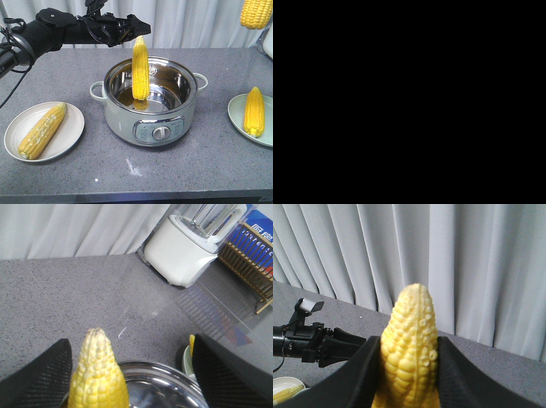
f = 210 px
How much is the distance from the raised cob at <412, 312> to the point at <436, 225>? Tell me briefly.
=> Estimated: 47.4 centimeters.
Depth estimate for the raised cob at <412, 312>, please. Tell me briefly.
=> Approximately 11.3 centimeters.
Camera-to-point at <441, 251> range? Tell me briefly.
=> Maybe 57.0 centimeters.
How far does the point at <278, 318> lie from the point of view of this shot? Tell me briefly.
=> About 89.9 centimeters.
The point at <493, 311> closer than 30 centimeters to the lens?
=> No.
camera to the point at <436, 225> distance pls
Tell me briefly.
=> Looks like 53.9 centimeters.
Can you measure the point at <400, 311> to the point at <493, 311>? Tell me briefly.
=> Estimated: 53.6 centimeters.
